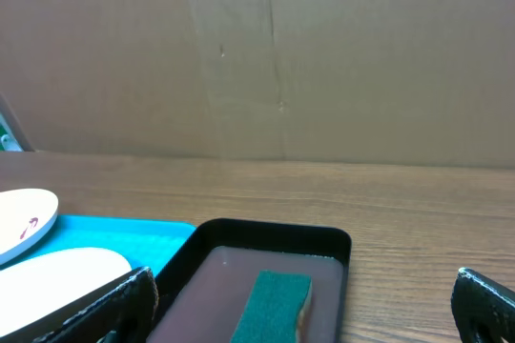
- required lateral move for the black glossy tray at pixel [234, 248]: Left.
- the black glossy tray z distance from camera: 0.392 m.
- hand lateral shift for the sponge: 0.027 m to the left.
- axial distance tip to the sponge: 0.108 m.
